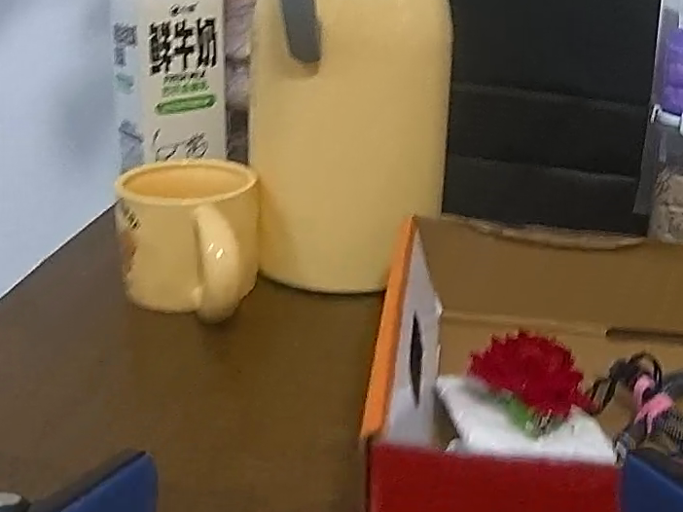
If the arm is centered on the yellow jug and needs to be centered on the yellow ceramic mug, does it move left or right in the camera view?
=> Left
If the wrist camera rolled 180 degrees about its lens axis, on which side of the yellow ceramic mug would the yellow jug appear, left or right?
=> Left
